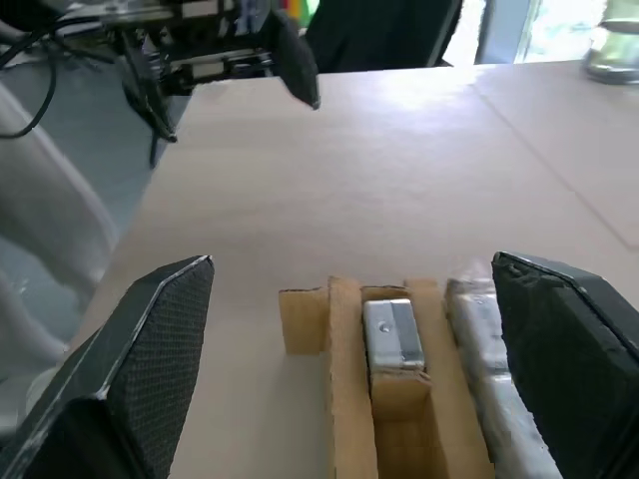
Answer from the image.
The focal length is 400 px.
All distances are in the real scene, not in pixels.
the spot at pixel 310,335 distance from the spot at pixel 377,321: 4.6 centimetres
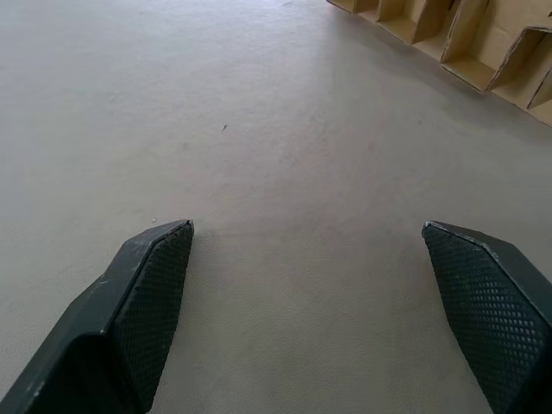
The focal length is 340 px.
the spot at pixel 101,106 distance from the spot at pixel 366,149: 11.3 centimetres
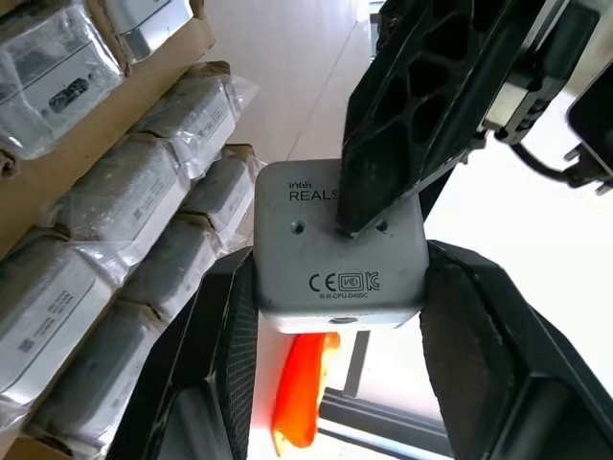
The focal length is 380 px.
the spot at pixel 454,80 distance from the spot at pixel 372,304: 4.9 centimetres
